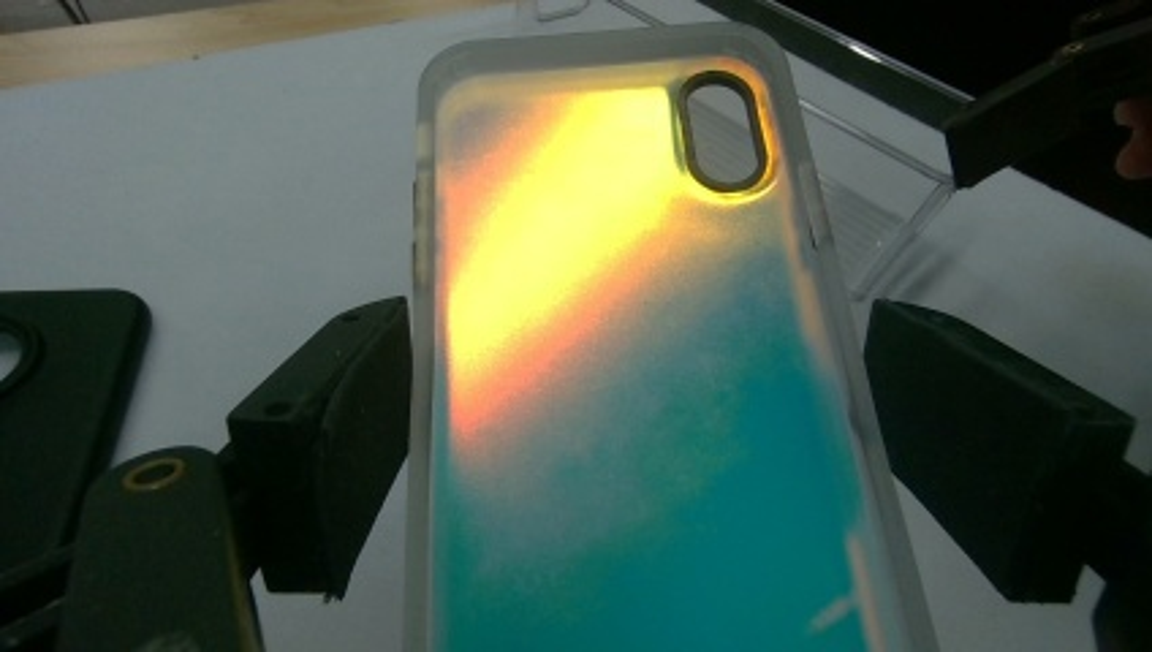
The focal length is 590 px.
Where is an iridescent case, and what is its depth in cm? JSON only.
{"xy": [653, 509], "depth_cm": 8.0}
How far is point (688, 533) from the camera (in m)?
0.079
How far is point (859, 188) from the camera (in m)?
0.357
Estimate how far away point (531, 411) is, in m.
0.085
